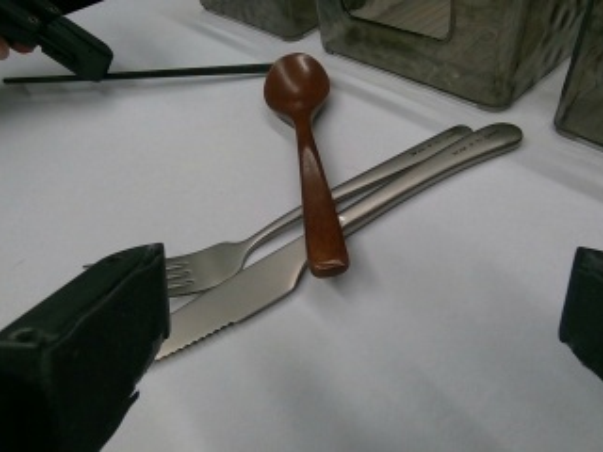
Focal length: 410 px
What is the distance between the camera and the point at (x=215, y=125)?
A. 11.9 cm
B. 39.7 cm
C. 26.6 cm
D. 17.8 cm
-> C. 26.6 cm
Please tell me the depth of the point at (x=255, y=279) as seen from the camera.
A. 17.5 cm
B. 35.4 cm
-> A. 17.5 cm
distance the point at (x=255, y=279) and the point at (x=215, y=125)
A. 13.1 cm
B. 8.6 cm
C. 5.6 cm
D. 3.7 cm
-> A. 13.1 cm
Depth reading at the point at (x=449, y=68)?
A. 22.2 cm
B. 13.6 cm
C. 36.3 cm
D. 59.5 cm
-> A. 22.2 cm
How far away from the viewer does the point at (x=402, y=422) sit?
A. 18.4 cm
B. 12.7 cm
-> B. 12.7 cm
